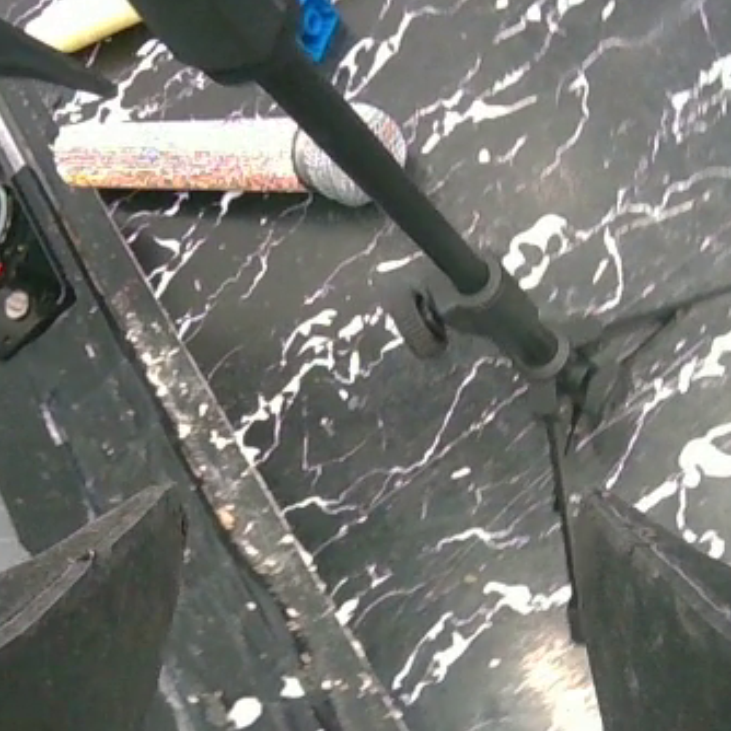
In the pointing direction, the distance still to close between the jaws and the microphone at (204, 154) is 32.6 centimeters.
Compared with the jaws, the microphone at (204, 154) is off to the left.
